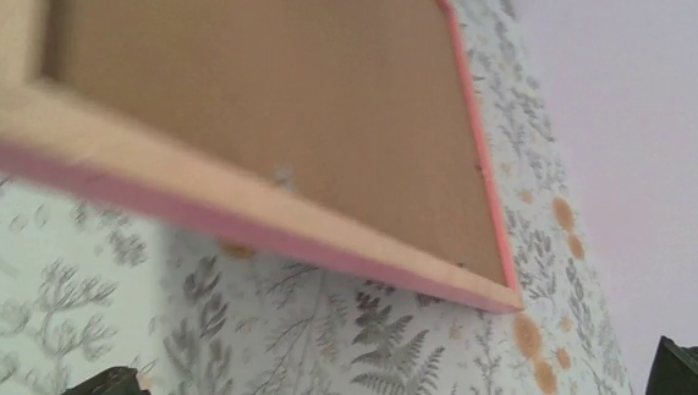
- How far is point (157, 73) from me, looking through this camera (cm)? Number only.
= 16
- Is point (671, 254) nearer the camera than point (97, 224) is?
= No.
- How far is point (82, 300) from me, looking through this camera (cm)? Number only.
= 28
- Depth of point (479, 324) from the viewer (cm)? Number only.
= 44
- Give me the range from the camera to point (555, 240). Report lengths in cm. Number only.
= 56
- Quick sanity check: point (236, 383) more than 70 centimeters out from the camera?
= No.
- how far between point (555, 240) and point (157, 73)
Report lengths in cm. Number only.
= 50
